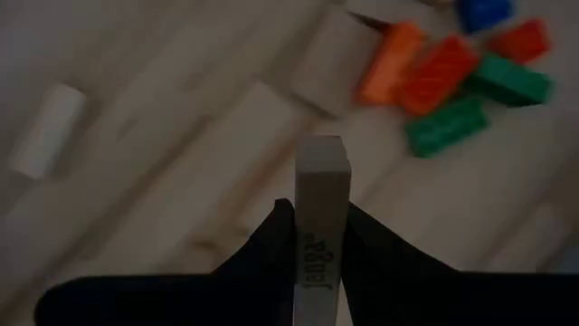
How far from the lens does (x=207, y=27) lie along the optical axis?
0.770ft

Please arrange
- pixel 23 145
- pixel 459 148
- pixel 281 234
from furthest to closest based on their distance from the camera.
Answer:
pixel 459 148, pixel 23 145, pixel 281 234

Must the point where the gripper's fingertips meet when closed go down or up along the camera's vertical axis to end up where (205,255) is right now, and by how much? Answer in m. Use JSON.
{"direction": "down", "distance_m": 0.057}

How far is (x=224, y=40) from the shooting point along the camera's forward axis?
0.237 m

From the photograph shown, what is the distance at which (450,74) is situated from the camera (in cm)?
23.8

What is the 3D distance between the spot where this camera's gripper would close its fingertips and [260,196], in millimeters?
146

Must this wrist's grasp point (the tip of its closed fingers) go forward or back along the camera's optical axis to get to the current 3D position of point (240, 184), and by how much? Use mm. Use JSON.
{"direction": "forward", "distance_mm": 138}

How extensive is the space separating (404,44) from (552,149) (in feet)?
0.622

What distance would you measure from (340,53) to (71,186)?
24.1 cm

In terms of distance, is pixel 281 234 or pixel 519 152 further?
pixel 519 152

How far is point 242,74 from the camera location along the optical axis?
0.241 meters

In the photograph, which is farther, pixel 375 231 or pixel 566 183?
pixel 566 183

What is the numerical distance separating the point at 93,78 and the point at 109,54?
0.023 metres

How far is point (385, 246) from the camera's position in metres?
0.070

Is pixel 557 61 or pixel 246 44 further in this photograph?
pixel 557 61

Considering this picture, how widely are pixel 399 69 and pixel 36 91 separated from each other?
0.281 meters

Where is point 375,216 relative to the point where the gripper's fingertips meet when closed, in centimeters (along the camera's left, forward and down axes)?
(-6.6, 15.4, 2.7)

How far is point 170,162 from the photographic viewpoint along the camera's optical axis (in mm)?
240

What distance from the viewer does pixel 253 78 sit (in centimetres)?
24.2

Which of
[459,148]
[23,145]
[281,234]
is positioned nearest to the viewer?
[281,234]

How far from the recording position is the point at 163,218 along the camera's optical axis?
9.58 inches

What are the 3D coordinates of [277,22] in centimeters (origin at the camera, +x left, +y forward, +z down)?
(1.2, 24.1, -11.9)

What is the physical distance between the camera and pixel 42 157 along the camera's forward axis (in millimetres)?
216

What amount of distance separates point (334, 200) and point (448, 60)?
0.215 metres

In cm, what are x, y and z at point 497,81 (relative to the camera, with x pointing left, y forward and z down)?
(-16.4, 23.2, -6.8)

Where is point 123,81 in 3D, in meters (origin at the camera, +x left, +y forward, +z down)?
(0.134, 0.231, -0.068)
